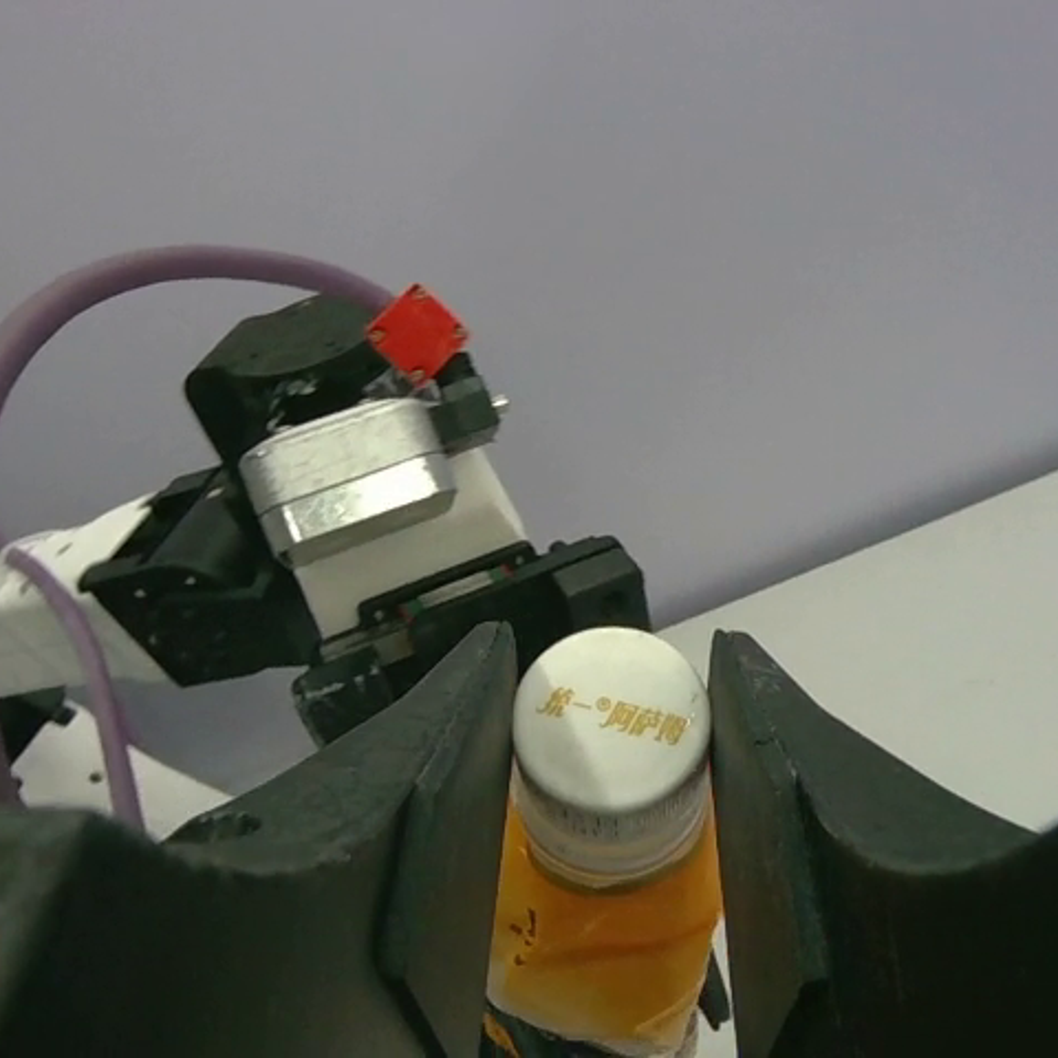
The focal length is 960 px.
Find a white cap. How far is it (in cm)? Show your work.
Location: (613, 695)
Opposite edges: (611, 629), (611, 882)
Size in the image = 882 - 629 = 253 px
Actual size ≈ 3.8 cm
Distance = focal length × actual size / size in the image = 960 × 3.8 / 253 = 14.4 cm
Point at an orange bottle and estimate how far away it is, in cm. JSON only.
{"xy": [607, 909], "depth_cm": 15.1}
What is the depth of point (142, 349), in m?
0.606
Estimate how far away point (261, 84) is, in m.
0.548
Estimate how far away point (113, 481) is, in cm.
64.5
